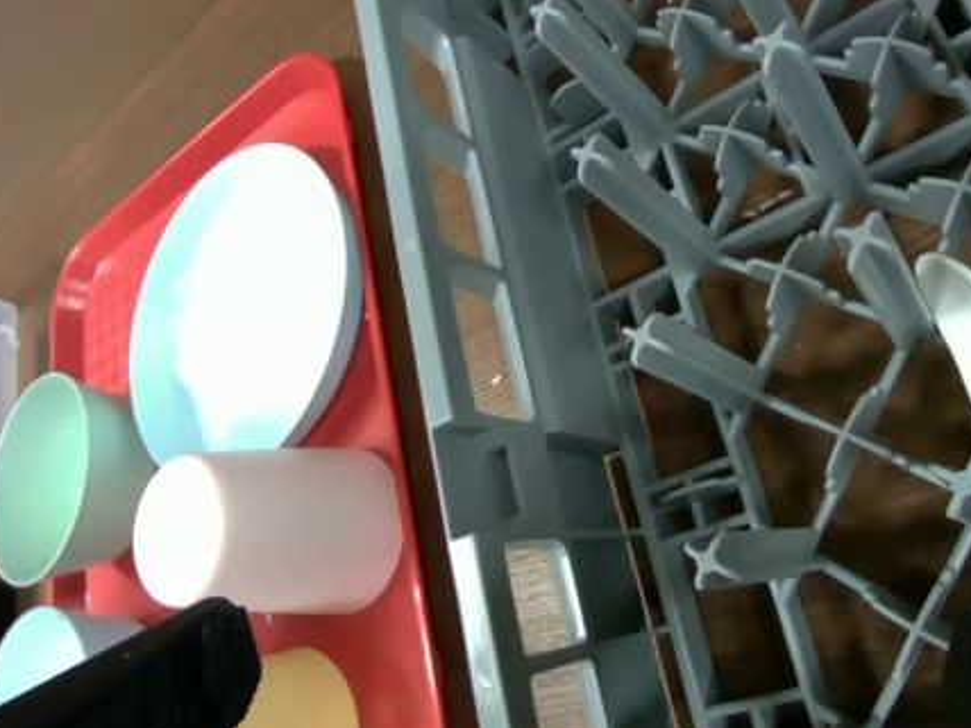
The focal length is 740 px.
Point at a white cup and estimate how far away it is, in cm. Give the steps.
Position in the image: (266, 529)
Endpoints: (267, 452), (267, 611)
Size in pixels = 611 - 452 = 159 px
Actual size ≈ 6.2 cm
Depth = focal length · actual size / size in pixels = 740 · 6.2 / 159 = 28.9 cm
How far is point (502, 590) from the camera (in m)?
0.18
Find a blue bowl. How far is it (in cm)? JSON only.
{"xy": [250, 300], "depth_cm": 40.7}
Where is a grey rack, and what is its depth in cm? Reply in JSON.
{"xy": [547, 146], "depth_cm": 30.0}
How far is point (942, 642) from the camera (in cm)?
19.3
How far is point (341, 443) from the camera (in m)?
0.35
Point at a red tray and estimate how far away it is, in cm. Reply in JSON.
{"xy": [377, 642], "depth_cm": 31.7}
